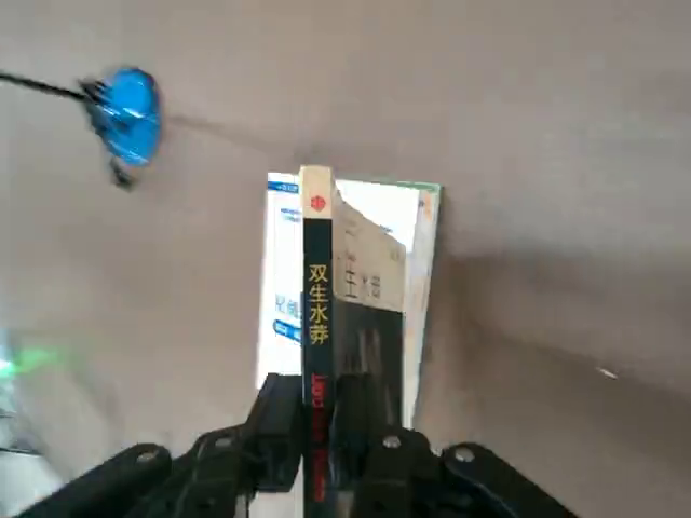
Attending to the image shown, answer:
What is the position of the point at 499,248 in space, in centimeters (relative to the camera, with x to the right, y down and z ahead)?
(12.1, -1.2, 33.4)

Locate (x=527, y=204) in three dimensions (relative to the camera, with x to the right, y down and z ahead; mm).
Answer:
(137, -45, 319)

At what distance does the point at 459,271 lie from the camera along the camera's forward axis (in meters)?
0.356

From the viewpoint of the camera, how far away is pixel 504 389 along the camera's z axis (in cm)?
34.3

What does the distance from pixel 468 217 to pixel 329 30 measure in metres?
0.234

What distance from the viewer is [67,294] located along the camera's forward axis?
0.871m

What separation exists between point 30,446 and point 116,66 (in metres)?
1.058

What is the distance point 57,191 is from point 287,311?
711 mm

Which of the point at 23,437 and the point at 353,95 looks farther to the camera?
the point at 23,437

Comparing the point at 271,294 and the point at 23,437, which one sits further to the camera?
the point at 23,437

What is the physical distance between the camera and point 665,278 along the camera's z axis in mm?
272

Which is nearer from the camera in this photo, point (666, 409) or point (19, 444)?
point (666, 409)

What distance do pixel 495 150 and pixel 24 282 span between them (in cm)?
116.4

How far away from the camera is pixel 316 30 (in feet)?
1.376

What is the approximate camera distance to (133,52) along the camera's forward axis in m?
0.626

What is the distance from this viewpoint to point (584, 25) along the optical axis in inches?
11.21

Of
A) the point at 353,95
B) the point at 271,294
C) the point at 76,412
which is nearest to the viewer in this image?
the point at 353,95

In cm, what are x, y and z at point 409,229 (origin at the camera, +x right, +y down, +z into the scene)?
(4.8, -2.7, 32.8)

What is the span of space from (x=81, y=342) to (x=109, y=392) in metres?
0.135

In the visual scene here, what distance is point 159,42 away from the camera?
1.916 ft

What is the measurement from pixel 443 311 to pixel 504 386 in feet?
0.260

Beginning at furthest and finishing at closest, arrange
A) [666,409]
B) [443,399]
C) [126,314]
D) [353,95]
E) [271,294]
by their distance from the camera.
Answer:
[126,314] > [271,294] > [353,95] > [443,399] > [666,409]

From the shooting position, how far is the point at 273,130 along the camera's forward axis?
468mm
